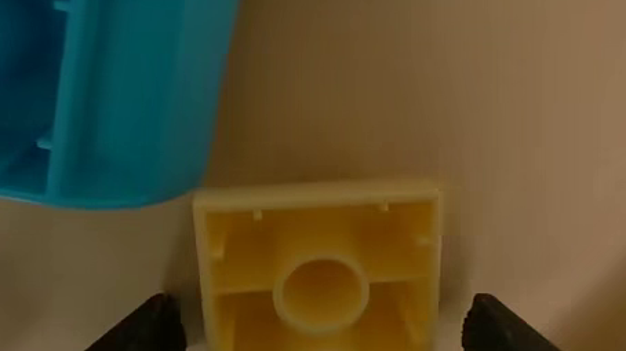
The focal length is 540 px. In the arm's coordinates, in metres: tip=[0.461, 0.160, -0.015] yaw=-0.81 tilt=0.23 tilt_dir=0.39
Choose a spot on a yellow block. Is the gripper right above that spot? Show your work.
Yellow block: pixel (323, 332)
Spot straight below the gripper: (320, 325)
Offset right in the picture ≈ -0.001 m
Offset up in the picture ≈ 0.009 m
Picture right, in the arm's axes = (cos(yaw), sin(yaw)) = (cos(-0.81), sin(-0.81)) = (0.689, -0.724)
Picture up, in the arm's axes = (-sin(yaw), cos(yaw)) = (0.724, 0.689)
Move = offset right * picture right + offset up * picture up = -0.001 * (0.689, -0.724) + 0.009 * (0.724, 0.689) = (0.006, 0.007) m
Goal = tip + move = (0.461, 0.160) + (0.006, 0.007) = (0.467, 0.167) m
Length of the move = sqrt(0.006^2 + 0.007^2) = 0.009 m
Lined up (within 0.02 m)? 0.009 < 0.02, so yes
